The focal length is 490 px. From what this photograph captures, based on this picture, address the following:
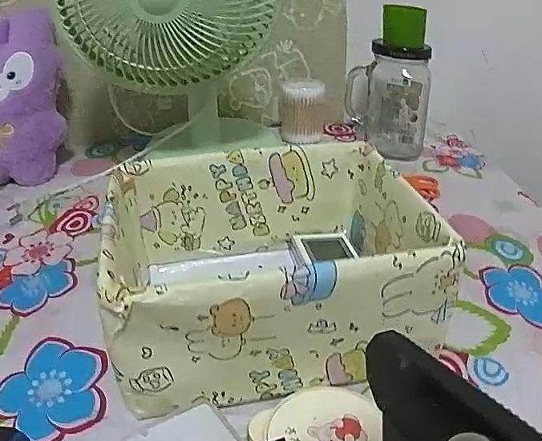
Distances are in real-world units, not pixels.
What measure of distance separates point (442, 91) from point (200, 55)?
1.440 ft

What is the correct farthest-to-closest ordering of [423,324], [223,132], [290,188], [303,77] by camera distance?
[303,77] > [223,132] > [290,188] > [423,324]

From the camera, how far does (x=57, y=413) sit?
0.27 m

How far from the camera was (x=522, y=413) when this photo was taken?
0.885 feet

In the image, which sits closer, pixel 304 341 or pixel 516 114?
pixel 304 341

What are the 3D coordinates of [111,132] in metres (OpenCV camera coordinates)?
(-0.217, -0.126, 0.653)

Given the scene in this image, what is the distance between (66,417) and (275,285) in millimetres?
159

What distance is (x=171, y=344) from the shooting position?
0.24m

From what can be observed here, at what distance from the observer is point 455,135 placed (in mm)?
689

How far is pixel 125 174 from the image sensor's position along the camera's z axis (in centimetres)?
34.1

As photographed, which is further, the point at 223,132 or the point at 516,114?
the point at 516,114

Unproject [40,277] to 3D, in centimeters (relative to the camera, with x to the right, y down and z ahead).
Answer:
(-19.9, 4.6, 39.2)

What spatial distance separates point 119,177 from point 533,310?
0.34 meters

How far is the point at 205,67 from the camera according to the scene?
1.471 ft

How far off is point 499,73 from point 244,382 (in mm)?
682

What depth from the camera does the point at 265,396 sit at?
10.91 inches

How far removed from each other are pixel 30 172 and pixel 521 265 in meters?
0.54

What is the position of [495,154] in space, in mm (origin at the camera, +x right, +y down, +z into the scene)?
(387, -124, 791)

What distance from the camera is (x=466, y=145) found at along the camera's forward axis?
652mm

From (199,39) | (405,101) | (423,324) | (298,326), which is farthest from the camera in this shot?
(405,101)

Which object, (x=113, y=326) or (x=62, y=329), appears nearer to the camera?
(x=113, y=326)

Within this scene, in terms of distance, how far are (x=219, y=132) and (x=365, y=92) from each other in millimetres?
188

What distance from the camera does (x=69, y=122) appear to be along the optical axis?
0.64m
